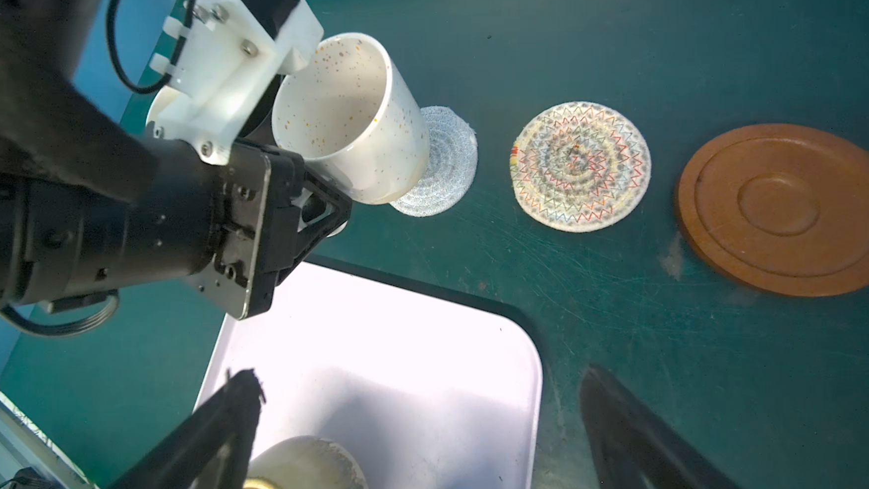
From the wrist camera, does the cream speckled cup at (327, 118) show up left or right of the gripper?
My answer: left.

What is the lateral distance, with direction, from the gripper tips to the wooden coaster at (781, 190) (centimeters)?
Looks like 25.0 cm right.

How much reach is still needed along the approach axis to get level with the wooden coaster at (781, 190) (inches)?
About 5.4 in.

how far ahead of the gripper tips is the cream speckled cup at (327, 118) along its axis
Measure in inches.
The cream speckled cup at (327, 118) is 7.4 in ahead.

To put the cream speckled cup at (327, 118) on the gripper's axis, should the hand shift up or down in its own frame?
In the tool frame, pointing straight at the cream speckled cup at (327, 118) requires the gripper to move up.

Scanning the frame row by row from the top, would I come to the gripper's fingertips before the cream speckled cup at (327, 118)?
No.

